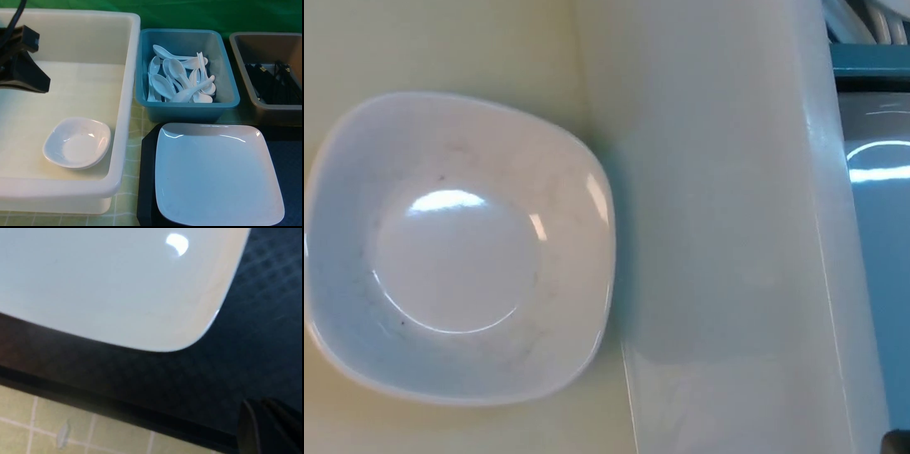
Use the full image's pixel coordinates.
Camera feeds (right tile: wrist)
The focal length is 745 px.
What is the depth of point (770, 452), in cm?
27.5
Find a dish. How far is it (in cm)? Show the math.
Location: (453, 246)
Edge pixels: (436, 402), (476, 100)
Apparent size = √((476 − 436)² + (402 − 100)²) = 305 px
True size ≈ 13.1 cm
Depth = focal length × true size ÷ apparent size = 745 × 13.1 ÷ 305 = 32.0 cm
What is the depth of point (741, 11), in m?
0.250
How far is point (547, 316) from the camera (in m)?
0.336
